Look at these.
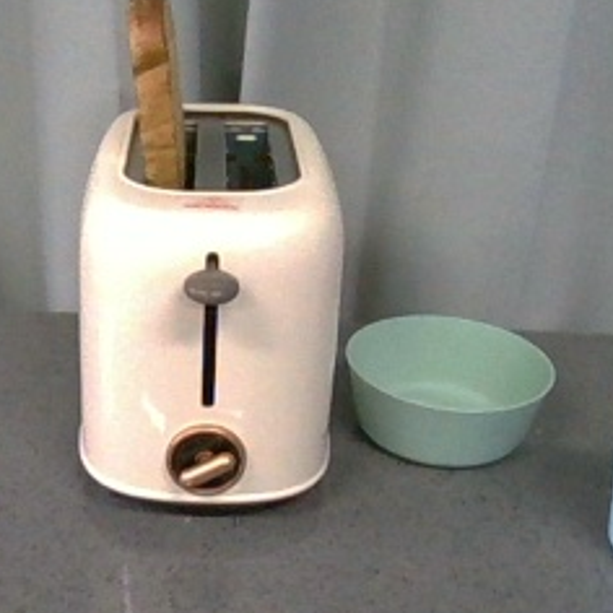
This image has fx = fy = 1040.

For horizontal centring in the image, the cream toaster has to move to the right.
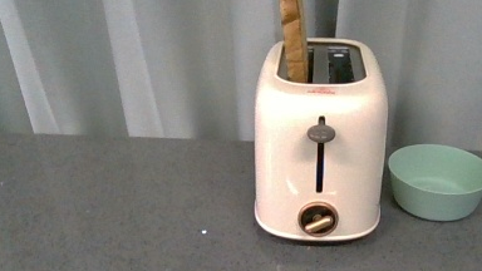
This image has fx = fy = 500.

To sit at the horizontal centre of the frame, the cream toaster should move left.
